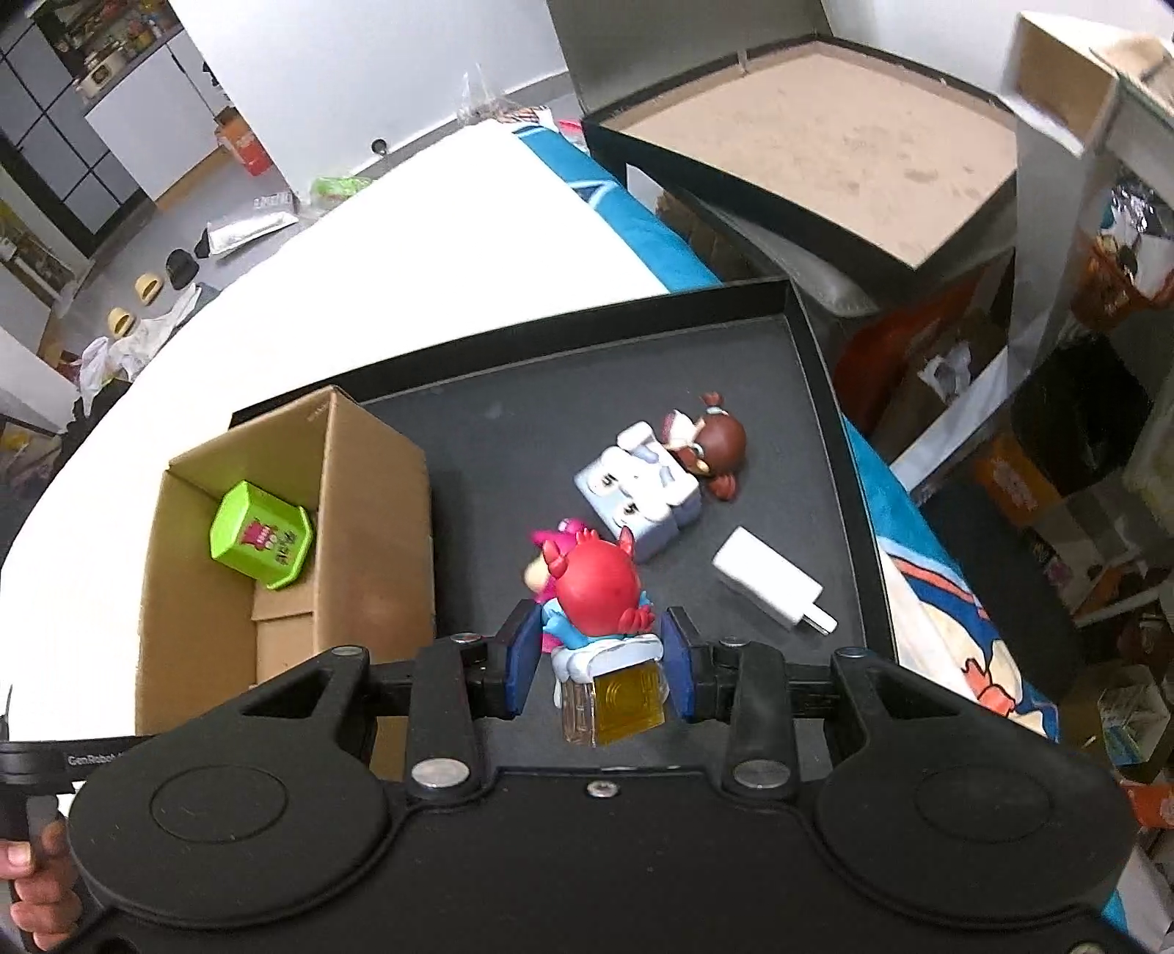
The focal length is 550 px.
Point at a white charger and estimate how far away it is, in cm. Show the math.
Pixel: (767, 581)
Endpoints: (762, 609), (794, 565)
Size in pixels = √((794 − 762)² + (609 − 565)²) = 54 px
Real size ≈ 2.4 cm
Depth = focal length × real size ÷ size in pixels = 550 × 2.4 ÷ 54 = 24.4 cm
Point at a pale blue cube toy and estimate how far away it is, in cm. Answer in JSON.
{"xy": [634, 494], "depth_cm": 25.4}
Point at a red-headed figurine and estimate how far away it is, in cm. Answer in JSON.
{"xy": [593, 595], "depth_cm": 12.5}
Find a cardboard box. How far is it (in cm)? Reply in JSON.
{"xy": [367, 529], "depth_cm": 23.2}
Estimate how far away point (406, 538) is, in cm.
25.6
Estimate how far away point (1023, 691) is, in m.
0.225
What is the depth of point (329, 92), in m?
0.997
